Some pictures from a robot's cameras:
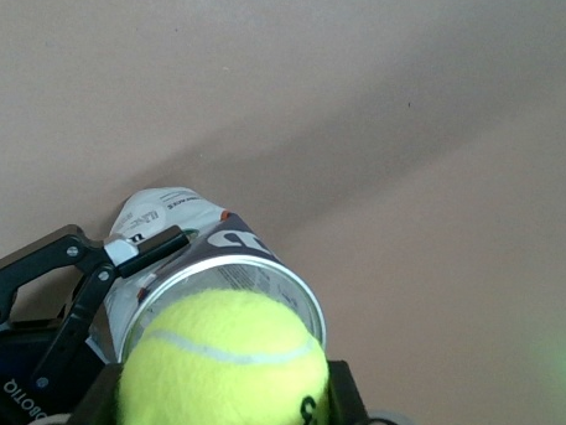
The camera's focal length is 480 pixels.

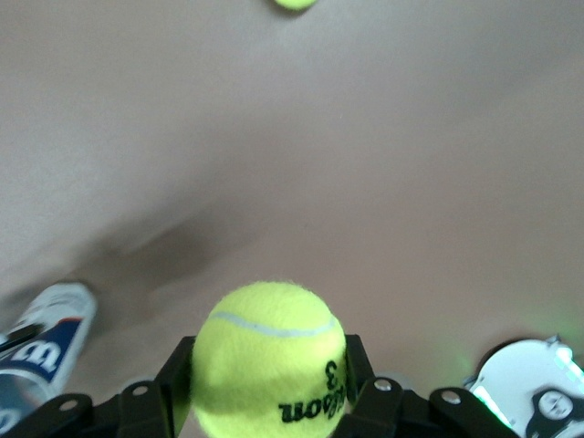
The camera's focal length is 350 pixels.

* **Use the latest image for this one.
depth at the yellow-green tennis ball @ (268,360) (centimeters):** 12.6
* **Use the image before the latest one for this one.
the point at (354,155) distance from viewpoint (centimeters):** 38.9
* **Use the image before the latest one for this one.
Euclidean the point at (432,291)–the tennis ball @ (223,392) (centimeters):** 35.6
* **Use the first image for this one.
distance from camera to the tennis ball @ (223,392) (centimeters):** 12.4
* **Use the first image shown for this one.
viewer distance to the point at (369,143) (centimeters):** 38.9
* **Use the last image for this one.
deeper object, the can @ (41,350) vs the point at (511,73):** point at (511,73)
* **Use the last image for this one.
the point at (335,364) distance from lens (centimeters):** 13.4
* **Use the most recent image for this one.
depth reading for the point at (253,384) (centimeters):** 12.4
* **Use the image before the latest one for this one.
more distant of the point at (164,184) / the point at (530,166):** point at (530,166)
